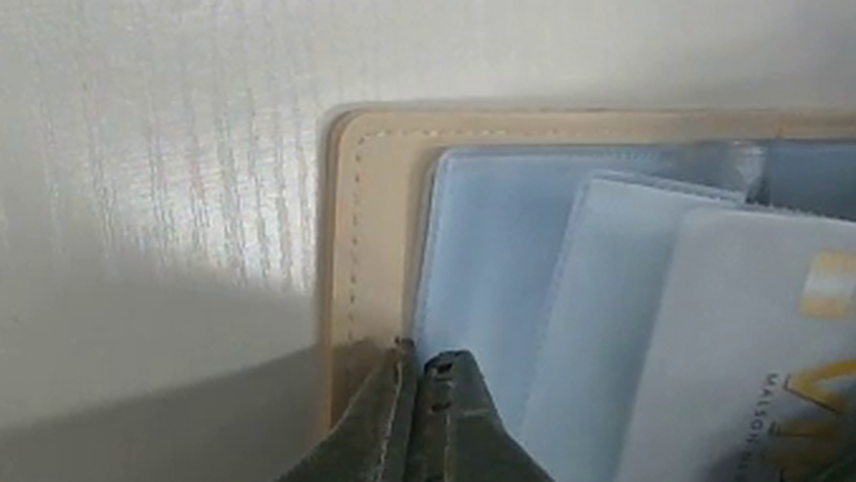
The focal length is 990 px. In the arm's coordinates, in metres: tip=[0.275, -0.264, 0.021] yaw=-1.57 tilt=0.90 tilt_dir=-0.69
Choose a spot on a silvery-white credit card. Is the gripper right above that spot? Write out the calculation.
Silvery-white credit card: at (806, 326)
Spot straight below the gripper: (410, 362)
Gap right in the image ~ 0.047 m
Gap up in the image ~ 0.006 m
Image right, in the arm's axes = (cos(yaw), sin(yaw)) = (cos(-1.57), sin(-1.57)) = (0.001, -1.000)
Image up, in the arm's axes = (-sin(yaw), cos(yaw)) = (1.000, 0.001)
Move = gap right * image right + gap up * image up = 0.047 * (0.001, -1.000) + 0.006 * (1.000, 0.001) = (0.006, -0.047) m
Target = tip + move = (0.275, -0.264) + (0.006, -0.047) = (0.281, -0.311) m
Distance to move = sqrt(0.006**2 + (-0.047)**2) = 0.047 m
Lined up (within 0.02 m)? 0.047 >= 0.02, so no
